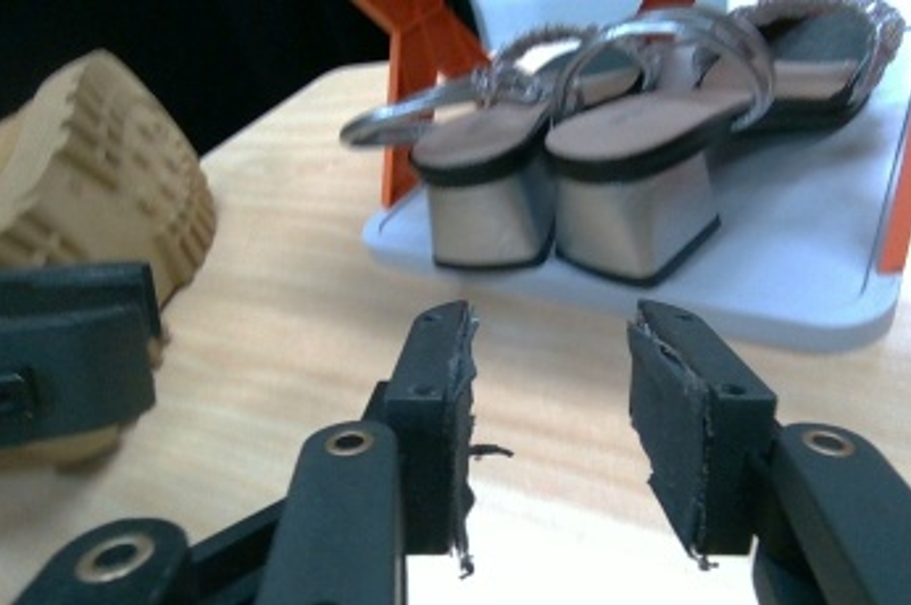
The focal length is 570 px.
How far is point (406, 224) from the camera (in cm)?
29.9
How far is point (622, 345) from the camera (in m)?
0.211
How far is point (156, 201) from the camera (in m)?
0.327
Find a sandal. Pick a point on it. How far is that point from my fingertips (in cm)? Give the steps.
Where the fingertips would meet: at (549, 348), depth ≈ 11.2 cm
Sandal: at (480, 164), depth ≈ 21.1 cm
Ahead = object depth - fingertip depth = 21.1 - 11.2 = 9.9 cm
Right of the fingertips ≈ -1.8 cm
Down from the fingertips ≈ -6.2 cm
Distance = √(ahead² + right² + down²) = √(9.9² + (-1.8)² + (-6.2)²) = 11.8 cm
